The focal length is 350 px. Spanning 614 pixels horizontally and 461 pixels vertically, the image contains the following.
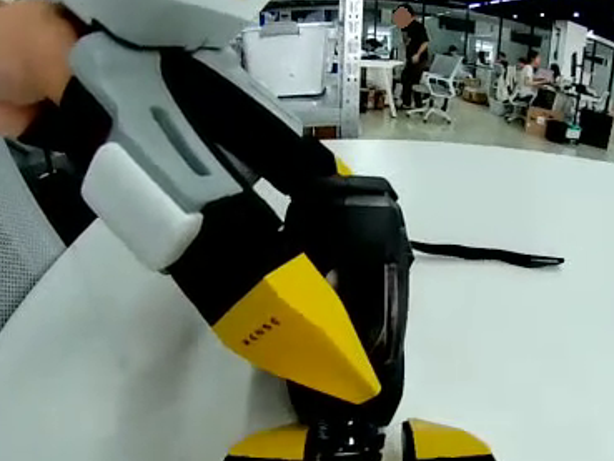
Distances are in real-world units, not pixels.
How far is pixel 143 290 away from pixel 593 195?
492mm

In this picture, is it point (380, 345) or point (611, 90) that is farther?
point (611, 90)

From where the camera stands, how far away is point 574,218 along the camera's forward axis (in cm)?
28.1

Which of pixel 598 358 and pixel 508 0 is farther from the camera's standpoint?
pixel 508 0

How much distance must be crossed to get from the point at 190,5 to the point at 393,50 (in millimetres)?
5574

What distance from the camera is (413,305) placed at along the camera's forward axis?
0.643 feet

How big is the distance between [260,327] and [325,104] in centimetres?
100.3

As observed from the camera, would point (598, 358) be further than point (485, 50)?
No

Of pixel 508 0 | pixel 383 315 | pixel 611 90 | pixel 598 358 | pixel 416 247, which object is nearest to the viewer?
pixel 383 315

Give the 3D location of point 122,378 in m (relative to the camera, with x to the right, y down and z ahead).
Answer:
(-0.102, 0.075, 0.157)

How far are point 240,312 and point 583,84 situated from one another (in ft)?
18.935

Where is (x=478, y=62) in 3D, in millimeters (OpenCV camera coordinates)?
(2755, -2925, 4962)

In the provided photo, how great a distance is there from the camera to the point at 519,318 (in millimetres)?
176

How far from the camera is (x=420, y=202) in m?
0.317

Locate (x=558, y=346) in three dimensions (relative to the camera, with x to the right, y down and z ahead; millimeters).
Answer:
(139, 64, 152)

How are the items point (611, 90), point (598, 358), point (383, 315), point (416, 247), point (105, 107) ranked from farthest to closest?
point (611, 90), point (416, 247), point (598, 358), point (383, 315), point (105, 107)

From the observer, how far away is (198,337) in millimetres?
184

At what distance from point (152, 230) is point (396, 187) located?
30.6 centimetres

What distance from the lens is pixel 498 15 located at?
4656 millimetres

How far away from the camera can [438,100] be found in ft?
15.227

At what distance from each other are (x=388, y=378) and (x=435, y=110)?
4638 millimetres

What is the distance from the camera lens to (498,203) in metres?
0.310

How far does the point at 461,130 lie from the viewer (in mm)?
3736
